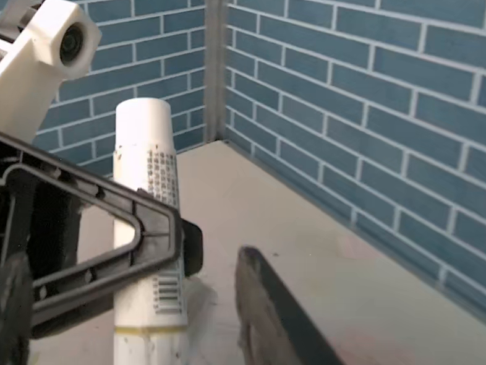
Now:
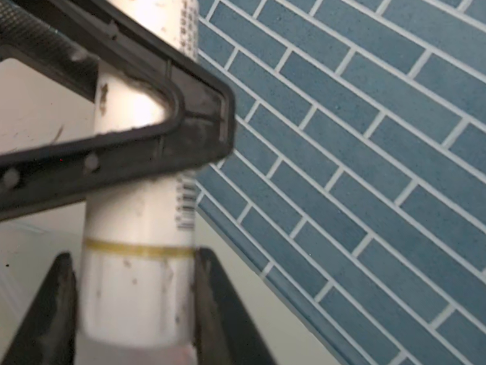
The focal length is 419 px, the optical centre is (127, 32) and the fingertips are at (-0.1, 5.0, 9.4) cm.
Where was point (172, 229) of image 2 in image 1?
[152, 314]
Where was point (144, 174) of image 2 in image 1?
[122, 279]
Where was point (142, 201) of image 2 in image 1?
[131, 297]
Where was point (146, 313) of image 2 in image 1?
out of view
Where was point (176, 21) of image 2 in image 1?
[145, 168]
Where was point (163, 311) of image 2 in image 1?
out of view
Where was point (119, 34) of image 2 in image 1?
[101, 191]
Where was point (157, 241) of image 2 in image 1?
[141, 323]
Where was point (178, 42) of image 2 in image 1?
[146, 182]
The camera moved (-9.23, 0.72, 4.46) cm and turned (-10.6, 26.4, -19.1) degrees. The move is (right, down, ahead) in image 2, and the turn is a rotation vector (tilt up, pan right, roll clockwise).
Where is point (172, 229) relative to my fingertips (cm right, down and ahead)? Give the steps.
Same point in image 1: (152, 314)
Lens distortion: small
Without the rotation = (152, 314) rotated by (10.6, -26.4, 19.1) degrees = (-128, 201)
Shift in x = -128 - 172 = -300 px
Pixels from centre = -128 - 127 = -255 px
Depth = (focal length × move right - pixels from centre × move ahead) / shift = (419 × (-9.23) - (-255) × 4.46) / (-300) = (-3867.37 - (-1137.3)) / (-300) = -2730.07 / (-300) = 9.1 cm
Right of the camera ≈ 1.0 cm
Down from the camera ≈ 4.0 cm
Offset = (right, down, depth) - fingertips = (1.0, 4.0, 9.1) - (-0.1, 5.0, 9.4) = (1.1, -1.0, -0.3) cm
Between the fingers? maybe
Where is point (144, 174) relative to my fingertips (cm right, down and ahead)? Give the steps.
Same point in image 1: (122, 279)
Lens distortion: small
Without the rotation = (122, 279) rotated by (10.6, -26.4, 19.1) degrees = (-153, 165)
Shift in x = -153 - 144 = -297 px
Pixels from centre = -153 - 127 = -280 px
Depth = (focal length × move right - pixels from centre × move ahead) / shift = (419 × (-9.23) - (-280) × 4.46) / (-297) = (-3867.37 - (-1248.8)) / (-297) = -2618.57 / (-297) = 8.8 cm
Right of the camera ≈ 0.3 cm
Down from the camera ≈ 2.8 cm
Offset = (right, down, depth) - fingertips = (0.3, 2.8, 8.8) - (-0.1, 5.0, 9.4) = (0.4, -2.2, -0.6) cm
Between the fingers? no
